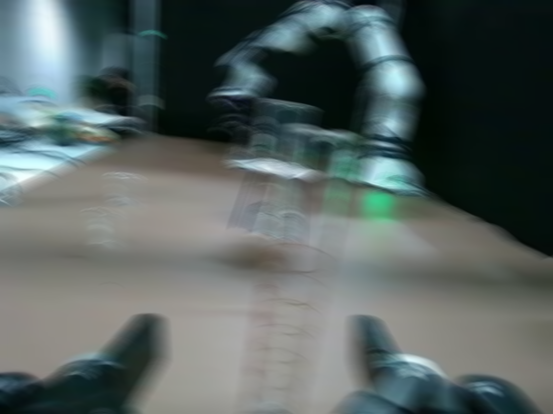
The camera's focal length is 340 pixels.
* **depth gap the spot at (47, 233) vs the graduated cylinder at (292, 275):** 37.5 cm
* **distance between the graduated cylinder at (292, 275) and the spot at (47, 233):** 53.1 cm
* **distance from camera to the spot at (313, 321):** 16.3 cm
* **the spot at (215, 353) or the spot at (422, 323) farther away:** the spot at (422, 323)
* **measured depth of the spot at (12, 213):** 58.3 cm
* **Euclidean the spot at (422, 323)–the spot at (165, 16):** 168.4 cm
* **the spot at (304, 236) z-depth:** 15.2 cm
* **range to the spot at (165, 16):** 154.1 cm
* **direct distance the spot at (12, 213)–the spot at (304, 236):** 64.4 cm
